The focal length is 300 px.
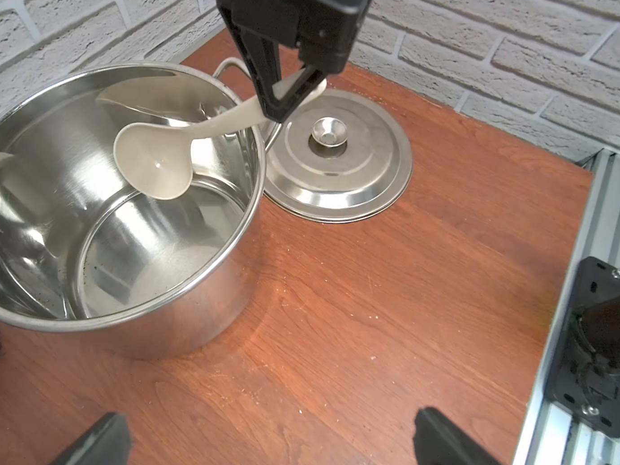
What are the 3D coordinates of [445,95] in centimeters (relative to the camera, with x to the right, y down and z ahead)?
(24.2, -23.2, 60.1)

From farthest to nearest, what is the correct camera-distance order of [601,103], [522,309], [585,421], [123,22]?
[601,103] > [123,22] > [522,309] > [585,421]

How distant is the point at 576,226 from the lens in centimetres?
47.5

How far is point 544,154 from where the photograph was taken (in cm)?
53.6

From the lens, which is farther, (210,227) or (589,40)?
(589,40)

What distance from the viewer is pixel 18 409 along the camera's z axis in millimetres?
276

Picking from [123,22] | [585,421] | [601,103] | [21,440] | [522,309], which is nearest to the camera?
[21,440]

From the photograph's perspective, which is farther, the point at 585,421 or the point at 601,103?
the point at 601,103

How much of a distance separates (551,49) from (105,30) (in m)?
0.67

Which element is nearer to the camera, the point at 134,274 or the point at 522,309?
the point at 134,274

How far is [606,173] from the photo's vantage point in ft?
1.73

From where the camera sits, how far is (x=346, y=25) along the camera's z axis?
0.12 meters

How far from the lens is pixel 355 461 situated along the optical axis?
303 millimetres

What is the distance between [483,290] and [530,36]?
1.185 ft

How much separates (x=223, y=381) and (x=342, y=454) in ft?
0.47

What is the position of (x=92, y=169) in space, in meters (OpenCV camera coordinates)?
(-0.268, -0.072, 0.344)

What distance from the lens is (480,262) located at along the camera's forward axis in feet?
1.41

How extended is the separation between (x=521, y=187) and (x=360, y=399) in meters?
0.39

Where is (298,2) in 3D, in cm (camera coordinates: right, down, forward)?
(-0.5, -8.1, 11.8)

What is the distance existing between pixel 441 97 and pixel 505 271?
333 millimetres

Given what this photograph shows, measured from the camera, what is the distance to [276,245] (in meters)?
0.40

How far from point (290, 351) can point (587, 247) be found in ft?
1.40

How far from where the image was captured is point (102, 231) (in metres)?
0.36
